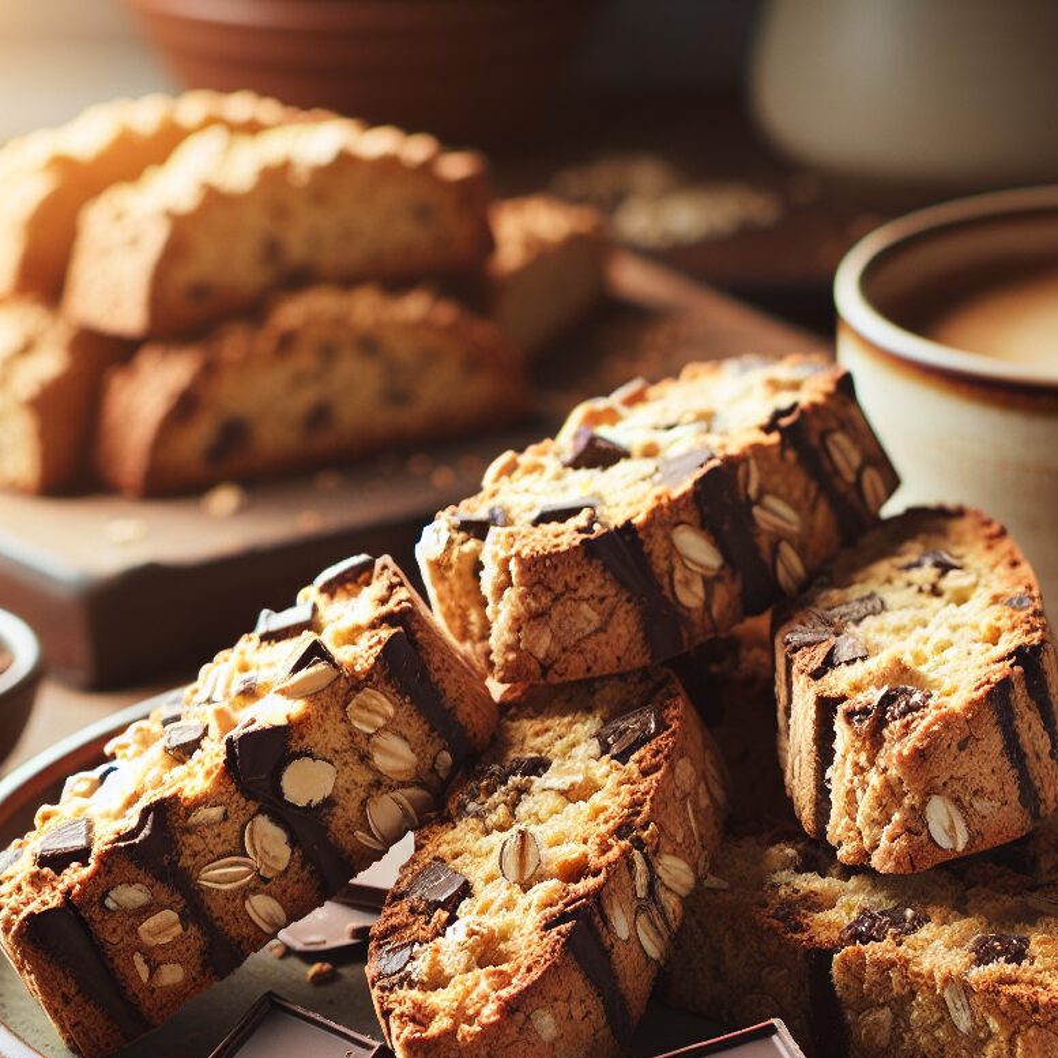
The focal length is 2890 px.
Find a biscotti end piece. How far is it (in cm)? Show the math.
Location: (237, 808)
Edges: (31, 987), (433, 632)
Size in pixels = sqrt((433 - 31)**2 + (987 - 632)**2) = 536 px
Real size ~ 7.7 cm
Distance = focal length * real size / size in pixels = 2890 * 7.7 / 536 = 41.5 cm
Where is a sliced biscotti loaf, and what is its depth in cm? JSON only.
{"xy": [941, 979], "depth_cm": 40.0}
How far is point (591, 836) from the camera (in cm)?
41.2
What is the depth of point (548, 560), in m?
0.42
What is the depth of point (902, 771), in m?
0.40
